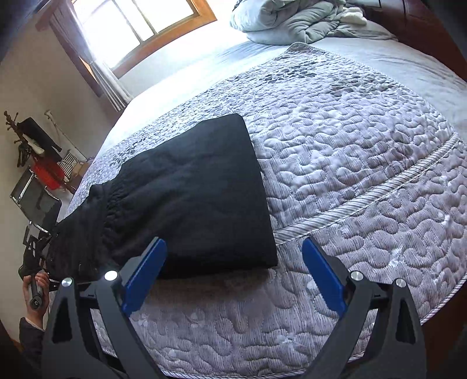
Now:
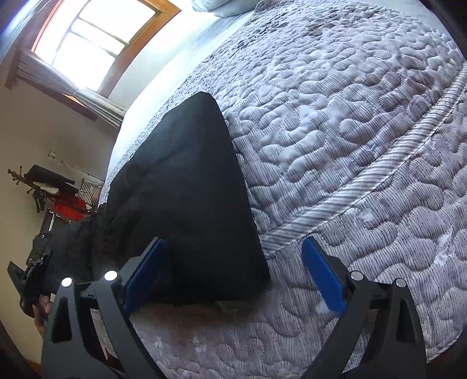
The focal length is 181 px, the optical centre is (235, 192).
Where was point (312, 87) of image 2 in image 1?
[324, 138]
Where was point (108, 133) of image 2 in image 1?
[107, 114]
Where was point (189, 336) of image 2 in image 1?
[186, 312]
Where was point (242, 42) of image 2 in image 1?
[270, 77]
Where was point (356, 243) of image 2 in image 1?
[336, 245]
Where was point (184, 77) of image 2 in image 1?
[204, 87]
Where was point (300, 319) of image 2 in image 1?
[294, 294]
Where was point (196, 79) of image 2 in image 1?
[219, 94]
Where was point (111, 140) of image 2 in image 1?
[109, 122]
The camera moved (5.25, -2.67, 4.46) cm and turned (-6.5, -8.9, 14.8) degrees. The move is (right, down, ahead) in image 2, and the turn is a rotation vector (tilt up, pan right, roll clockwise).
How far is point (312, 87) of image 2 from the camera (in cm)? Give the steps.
Match in image 1: (324, 138)
Lens distortion: too large to triangulate
Depth ≈ 14.1 cm
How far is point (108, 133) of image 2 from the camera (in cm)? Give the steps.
Match in image 1: (107, 114)
Lens distortion: too large to triangulate
Depth ≈ 180.4 cm
